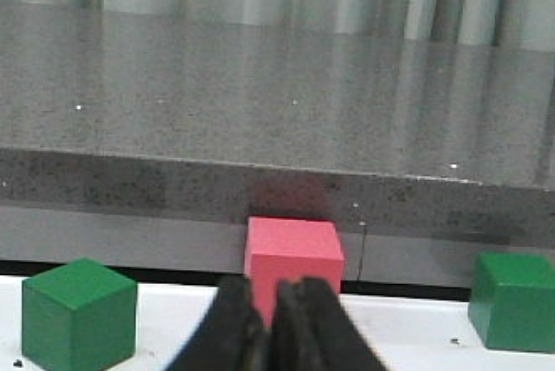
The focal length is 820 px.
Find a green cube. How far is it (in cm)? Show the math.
Pixel: (77, 308)
Endpoints: (22, 321), (134, 321)
Size in the image = 134 - 22 = 112 px
Physical size ~ 6.3 cm
Depth = focal length * physical size / size in the image = 820 * 6.3 / 112 = 46.1 cm
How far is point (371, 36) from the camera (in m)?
1.200
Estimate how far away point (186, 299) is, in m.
0.572
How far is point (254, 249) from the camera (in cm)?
52.0
